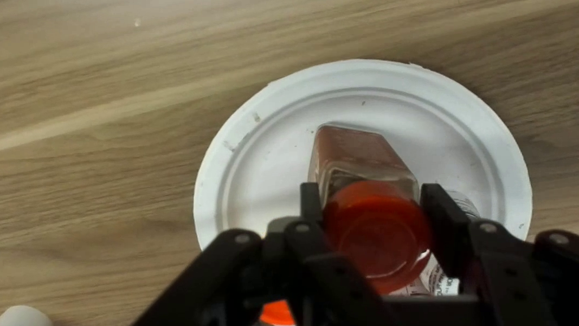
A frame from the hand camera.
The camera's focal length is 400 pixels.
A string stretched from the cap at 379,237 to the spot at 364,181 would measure 2 cm.
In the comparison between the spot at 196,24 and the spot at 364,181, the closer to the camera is the spot at 364,181.
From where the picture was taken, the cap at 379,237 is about 15 cm away.
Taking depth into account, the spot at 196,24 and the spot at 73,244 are 20 cm apart.
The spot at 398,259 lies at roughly 15 cm from the camera.
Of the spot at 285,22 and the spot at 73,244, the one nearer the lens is the spot at 285,22.
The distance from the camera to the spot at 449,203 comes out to 14 cm.
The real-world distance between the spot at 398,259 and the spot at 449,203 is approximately 3 cm.
